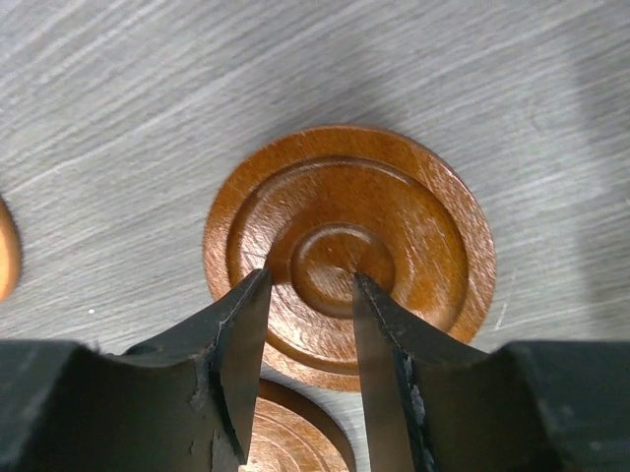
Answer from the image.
(1) What's the z-distance of the spot at pixel (266, 91) from the camera?
Solution: 137 millimetres
(2) depth of the spot at pixel (258, 258)
Solution: 150 millimetres
(3) Between the spot at pixel (266, 91) and the spot at pixel (44, 152), how far is it?
Solution: 104 millimetres
